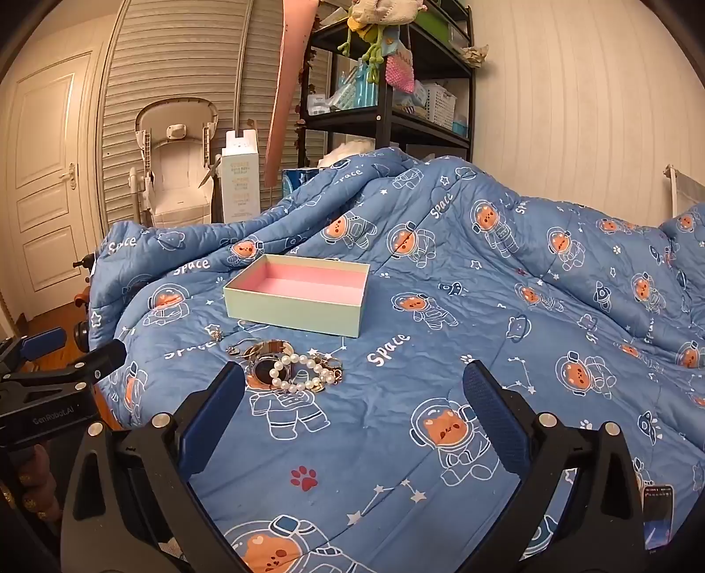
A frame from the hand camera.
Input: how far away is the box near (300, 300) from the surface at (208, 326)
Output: Around 14.3 cm
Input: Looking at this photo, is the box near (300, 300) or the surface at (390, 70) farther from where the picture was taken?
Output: The surface at (390, 70)
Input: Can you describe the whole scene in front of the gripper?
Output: A bed is covered with a blue printed quilt, and an open box and a small pile of jewelry rest on it. Dark gripper jaws reach in from the bottom of the view. Behind the bed are a black shelf full of items, a folded chair-like item, a white door and pale walls.
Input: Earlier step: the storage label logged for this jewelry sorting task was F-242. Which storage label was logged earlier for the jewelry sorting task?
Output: The storage label logged earlier was F-242.
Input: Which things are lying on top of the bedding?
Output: An open box, a pile of jewelry and a phone
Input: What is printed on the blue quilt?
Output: Cartoon animals in astronaut suits, stars and the word "Space"
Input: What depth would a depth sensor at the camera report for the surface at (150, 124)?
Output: Around 92.8 cm
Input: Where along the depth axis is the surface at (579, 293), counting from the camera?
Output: Around 43.0 cm
